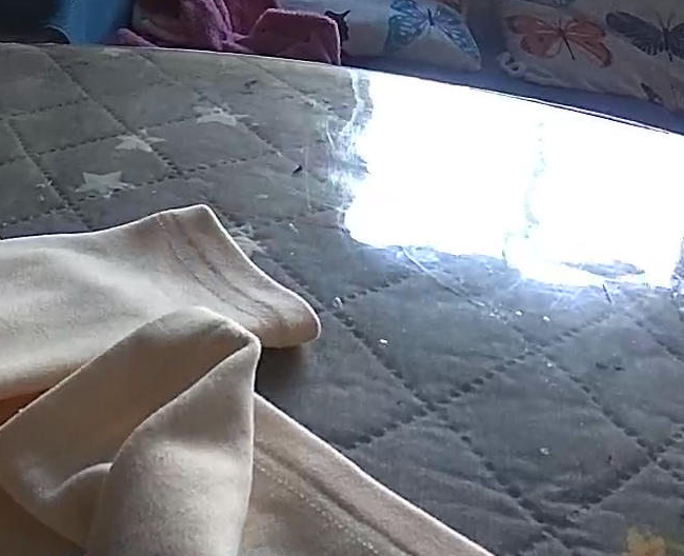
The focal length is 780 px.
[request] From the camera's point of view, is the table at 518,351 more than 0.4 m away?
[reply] No
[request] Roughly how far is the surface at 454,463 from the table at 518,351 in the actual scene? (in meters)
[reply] 0.061 m or so.
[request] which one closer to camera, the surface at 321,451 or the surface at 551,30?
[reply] The surface at 321,451 is the nearer one.
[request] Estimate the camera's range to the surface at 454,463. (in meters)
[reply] Approximately 0.220 m.
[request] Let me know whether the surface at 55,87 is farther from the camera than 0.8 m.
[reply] No
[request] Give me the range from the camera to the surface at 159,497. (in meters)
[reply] The surface at 159,497 sits about 0.145 m away.
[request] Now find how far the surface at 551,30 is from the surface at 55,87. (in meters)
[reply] Roughly 1.360 m.
